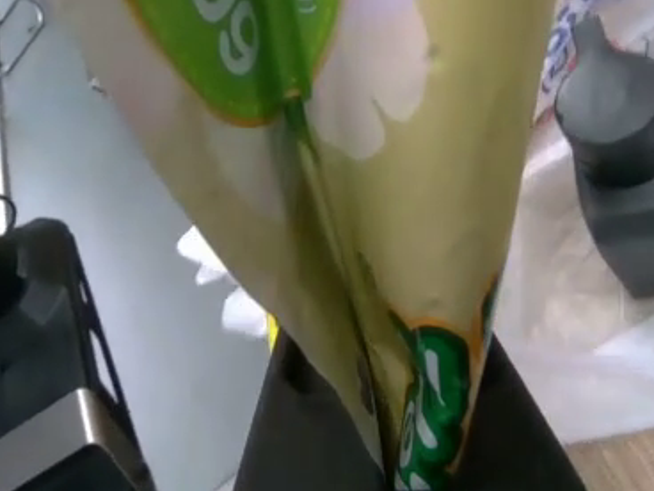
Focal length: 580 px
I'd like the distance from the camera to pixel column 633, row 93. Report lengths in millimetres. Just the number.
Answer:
181
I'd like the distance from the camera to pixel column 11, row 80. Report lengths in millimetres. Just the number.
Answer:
2582
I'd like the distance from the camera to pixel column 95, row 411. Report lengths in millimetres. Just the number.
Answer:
425
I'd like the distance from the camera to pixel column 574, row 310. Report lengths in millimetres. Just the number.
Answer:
274
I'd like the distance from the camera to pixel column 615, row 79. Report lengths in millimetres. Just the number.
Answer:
184
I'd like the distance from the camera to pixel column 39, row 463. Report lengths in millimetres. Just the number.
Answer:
417
